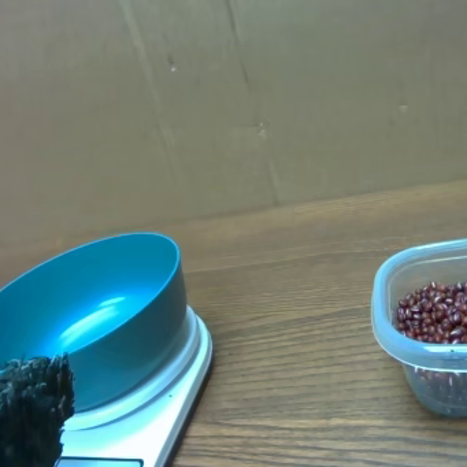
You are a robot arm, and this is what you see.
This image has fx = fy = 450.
Along the approach direction, how far is the white scale near 122,433 past the fingertips?
=> Roughly 0.143 m.
Along the approach direction, how far is the blue bowl near 95,307 past the fingertips?
=> Roughly 0.267 m.
How far does the white scale near 122,433 sit to either side of the jaws?
=> 0.117 m to the left.
Lateral offset direction of the blue bowl near 95,307 relative to the TCP: left or right?
=> Left.
